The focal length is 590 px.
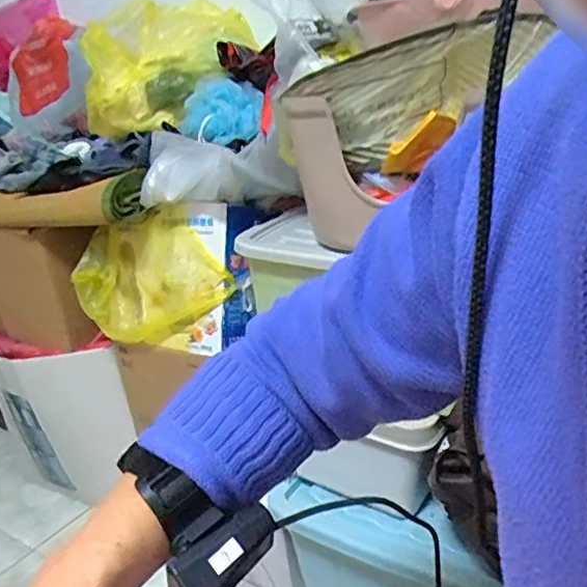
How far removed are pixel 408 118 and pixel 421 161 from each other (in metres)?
0.06

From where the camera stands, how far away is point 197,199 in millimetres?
890

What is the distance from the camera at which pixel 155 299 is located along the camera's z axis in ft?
3.30

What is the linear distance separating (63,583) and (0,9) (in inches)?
69.58

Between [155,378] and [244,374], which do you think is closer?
[244,374]

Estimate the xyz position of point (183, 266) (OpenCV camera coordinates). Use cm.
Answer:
(-18.2, -4.5, 97.2)

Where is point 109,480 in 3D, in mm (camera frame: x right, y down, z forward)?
(-452, 459, 1439)

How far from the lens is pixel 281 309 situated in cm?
40.0

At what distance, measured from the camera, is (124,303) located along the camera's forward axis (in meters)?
1.06

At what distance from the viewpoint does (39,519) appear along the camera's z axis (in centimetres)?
136.5

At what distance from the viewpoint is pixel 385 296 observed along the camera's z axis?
31.4 cm

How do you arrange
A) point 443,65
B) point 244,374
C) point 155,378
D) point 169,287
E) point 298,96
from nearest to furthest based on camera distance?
point 244,374 < point 443,65 < point 298,96 < point 169,287 < point 155,378

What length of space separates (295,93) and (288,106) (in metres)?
0.02

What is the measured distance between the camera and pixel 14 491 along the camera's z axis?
147.8 cm

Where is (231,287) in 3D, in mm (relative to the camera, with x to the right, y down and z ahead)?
(-100, -9, 950)

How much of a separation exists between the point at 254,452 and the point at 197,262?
0.65 metres

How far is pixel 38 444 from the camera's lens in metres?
1.30

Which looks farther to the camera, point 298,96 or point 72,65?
point 72,65

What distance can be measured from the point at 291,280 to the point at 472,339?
0.64m

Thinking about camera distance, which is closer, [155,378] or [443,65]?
[443,65]

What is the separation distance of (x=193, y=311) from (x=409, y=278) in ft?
2.30

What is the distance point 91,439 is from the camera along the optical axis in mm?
1374

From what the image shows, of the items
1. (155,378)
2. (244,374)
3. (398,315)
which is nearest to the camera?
(398,315)
